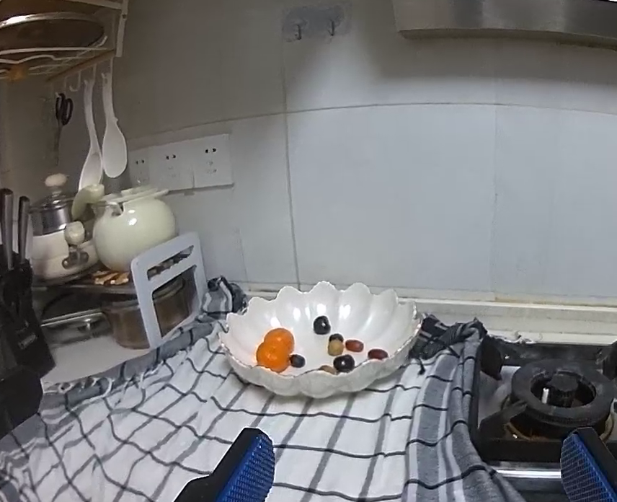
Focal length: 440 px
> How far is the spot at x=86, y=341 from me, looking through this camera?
0.805 m
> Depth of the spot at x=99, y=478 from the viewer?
0.424 m
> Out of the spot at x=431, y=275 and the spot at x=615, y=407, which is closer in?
the spot at x=615, y=407
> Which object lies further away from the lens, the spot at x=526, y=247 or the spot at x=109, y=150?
the spot at x=109, y=150
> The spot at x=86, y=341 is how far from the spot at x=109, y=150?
0.365 m
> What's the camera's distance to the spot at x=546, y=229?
0.609 m
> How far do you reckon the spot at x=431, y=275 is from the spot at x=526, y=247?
0.162 m
